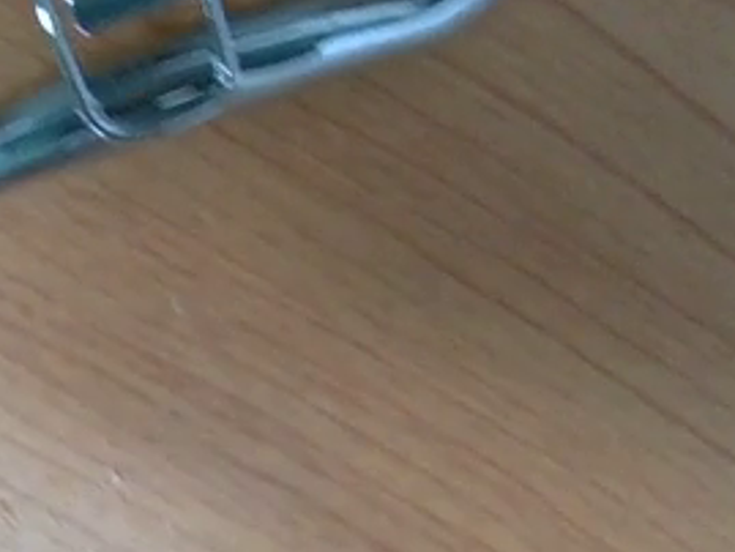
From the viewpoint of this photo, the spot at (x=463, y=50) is 0.149 m away.
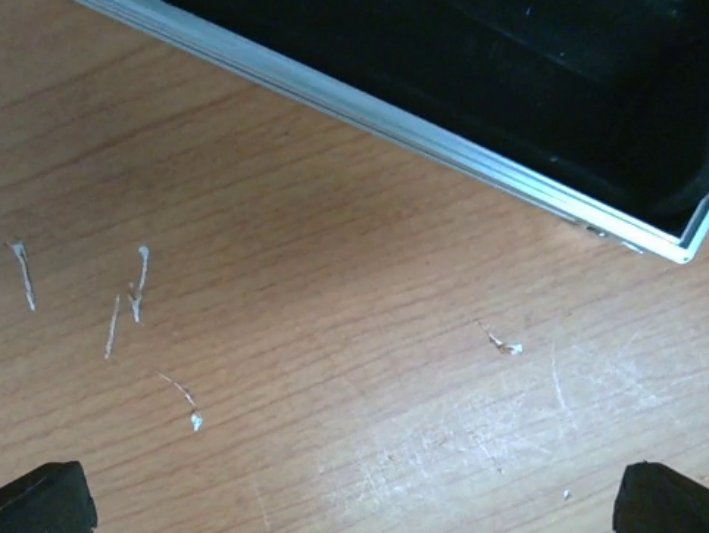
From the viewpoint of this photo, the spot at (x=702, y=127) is 0.122 m away.
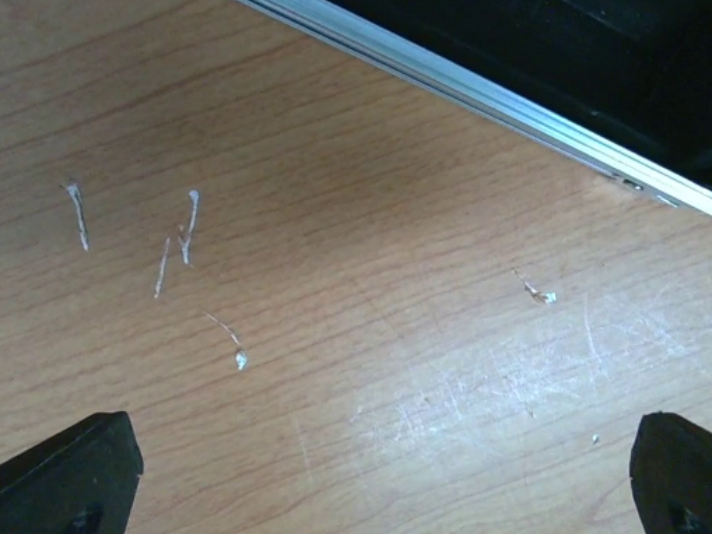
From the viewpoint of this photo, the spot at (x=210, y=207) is 0.150 m away.
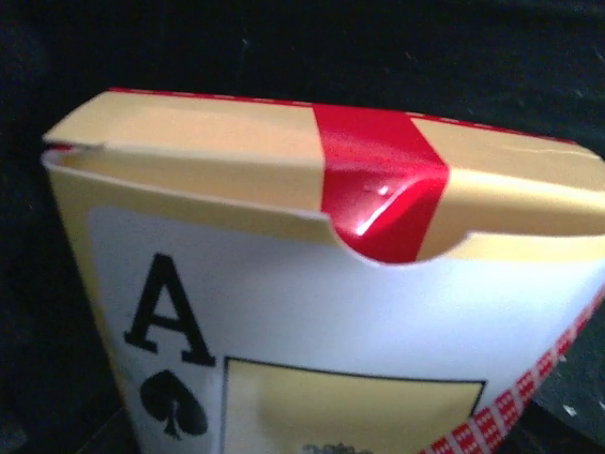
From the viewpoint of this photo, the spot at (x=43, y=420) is 0.138 m away.
